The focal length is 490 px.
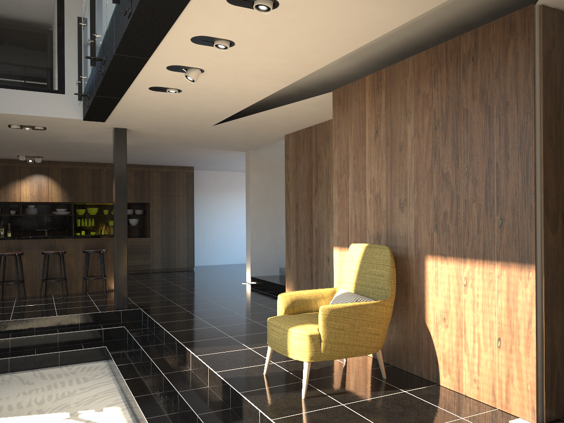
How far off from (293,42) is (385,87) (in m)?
1.09

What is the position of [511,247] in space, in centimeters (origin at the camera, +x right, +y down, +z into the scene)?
(154, 20, 327)

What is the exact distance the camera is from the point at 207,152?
10107 mm

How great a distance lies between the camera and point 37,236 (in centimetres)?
868

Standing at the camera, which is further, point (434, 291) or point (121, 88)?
point (121, 88)

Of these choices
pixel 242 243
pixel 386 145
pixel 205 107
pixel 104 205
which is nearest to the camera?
pixel 386 145

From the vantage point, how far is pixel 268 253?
999 cm

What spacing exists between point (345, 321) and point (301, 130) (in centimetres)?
437

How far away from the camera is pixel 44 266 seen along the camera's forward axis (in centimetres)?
829

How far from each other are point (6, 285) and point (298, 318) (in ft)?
21.5

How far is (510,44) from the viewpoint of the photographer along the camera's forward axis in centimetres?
327

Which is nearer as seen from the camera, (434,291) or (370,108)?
(434,291)

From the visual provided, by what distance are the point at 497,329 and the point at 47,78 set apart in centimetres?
2891

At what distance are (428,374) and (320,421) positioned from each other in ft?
4.01

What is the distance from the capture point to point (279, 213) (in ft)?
33.0

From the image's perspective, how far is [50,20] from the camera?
24572mm

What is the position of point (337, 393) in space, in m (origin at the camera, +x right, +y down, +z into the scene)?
(0.42, 1.33, 3.70)

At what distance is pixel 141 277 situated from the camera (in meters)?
11.2

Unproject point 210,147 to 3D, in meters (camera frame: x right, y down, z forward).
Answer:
(-1.38, -1.35, 9.40)

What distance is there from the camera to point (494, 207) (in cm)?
339

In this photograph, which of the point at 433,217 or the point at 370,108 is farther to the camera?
the point at 370,108

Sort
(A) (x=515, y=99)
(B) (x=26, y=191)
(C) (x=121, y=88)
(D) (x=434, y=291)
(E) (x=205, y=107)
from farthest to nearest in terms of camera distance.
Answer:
(B) (x=26, y=191) > (E) (x=205, y=107) > (C) (x=121, y=88) > (D) (x=434, y=291) > (A) (x=515, y=99)

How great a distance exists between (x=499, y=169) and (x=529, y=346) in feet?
3.88
